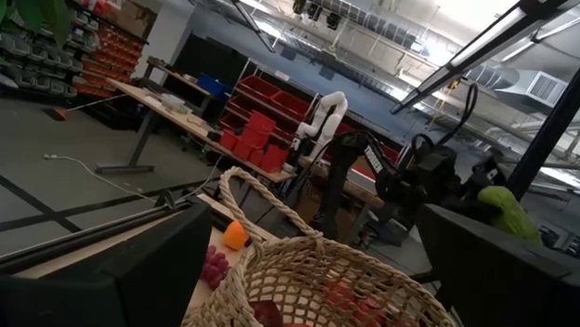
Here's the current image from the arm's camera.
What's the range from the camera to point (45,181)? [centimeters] 234 cm
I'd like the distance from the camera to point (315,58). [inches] 204 in
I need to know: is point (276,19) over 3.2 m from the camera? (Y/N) Y
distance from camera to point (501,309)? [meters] 0.07 m
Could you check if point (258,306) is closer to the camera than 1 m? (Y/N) Y
